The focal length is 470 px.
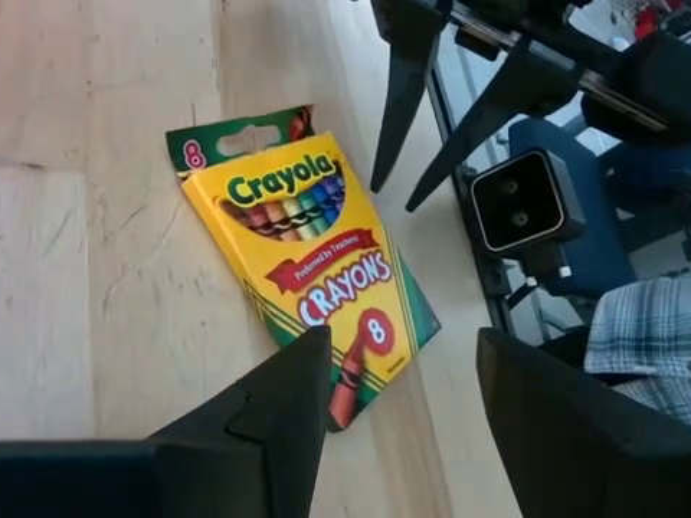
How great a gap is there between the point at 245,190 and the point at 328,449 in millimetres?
92

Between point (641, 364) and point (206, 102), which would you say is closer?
point (206, 102)

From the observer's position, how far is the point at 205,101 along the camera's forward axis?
17.3cm

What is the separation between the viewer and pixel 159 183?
0.495ft

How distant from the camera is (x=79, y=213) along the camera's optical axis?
0.13m

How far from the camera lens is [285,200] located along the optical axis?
17.1cm

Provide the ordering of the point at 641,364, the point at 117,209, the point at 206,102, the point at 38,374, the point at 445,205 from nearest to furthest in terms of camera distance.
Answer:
the point at 38,374 < the point at 117,209 < the point at 206,102 < the point at 445,205 < the point at 641,364

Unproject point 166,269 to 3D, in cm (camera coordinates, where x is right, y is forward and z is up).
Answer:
(-5.4, 14.3, -0.3)

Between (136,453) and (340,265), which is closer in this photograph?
(136,453)

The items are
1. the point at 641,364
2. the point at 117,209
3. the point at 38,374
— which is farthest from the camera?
the point at 641,364

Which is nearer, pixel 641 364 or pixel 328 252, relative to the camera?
pixel 328 252

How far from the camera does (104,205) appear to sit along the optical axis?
0.14 metres

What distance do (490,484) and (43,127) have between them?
21.4cm

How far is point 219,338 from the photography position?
14.6 centimetres

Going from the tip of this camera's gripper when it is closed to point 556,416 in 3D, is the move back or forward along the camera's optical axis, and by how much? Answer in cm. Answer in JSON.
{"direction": "back", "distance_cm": 3.9}

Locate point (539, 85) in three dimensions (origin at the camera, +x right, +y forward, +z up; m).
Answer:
(0.073, 0.172, 0.065)

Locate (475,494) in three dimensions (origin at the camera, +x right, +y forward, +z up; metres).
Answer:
(0.055, 0.195, -0.100)

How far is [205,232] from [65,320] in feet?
0.16

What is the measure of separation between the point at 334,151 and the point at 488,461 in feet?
0.50

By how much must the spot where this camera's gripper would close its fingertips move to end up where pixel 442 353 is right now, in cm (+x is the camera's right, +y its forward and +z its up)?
(3.0, 10.2, -2.3)

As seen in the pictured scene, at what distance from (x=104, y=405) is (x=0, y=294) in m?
0.04

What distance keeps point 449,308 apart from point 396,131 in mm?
88

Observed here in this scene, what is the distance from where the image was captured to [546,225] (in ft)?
0.73

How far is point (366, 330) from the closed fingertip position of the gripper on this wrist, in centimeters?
6.5

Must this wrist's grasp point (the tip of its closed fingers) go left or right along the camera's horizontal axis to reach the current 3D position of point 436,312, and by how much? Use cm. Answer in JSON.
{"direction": "right", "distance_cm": 2.9}

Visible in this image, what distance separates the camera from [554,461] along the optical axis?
70mm

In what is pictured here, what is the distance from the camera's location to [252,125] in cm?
18.4
